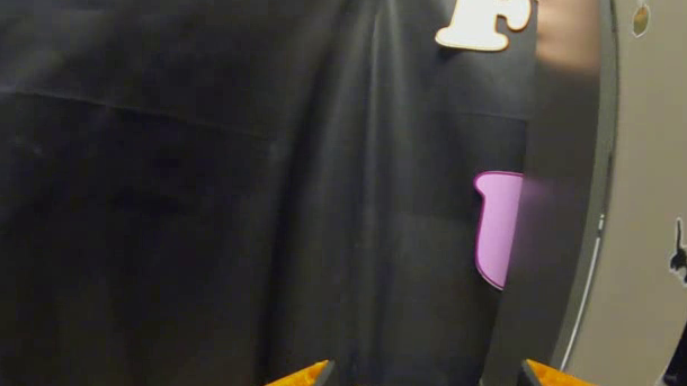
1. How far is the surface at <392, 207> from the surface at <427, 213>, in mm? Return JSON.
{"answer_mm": 76}
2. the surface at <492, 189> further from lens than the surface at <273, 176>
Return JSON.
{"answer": true}
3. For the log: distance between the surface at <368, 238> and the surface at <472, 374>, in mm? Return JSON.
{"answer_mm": 467}
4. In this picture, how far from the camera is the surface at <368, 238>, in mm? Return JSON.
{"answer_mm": 770}
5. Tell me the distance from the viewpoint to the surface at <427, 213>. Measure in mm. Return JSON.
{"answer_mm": 752}
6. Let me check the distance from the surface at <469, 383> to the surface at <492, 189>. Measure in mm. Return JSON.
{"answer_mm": 552}
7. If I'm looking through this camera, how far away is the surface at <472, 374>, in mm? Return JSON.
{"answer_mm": 739}
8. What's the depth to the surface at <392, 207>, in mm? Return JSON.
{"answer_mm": 766}
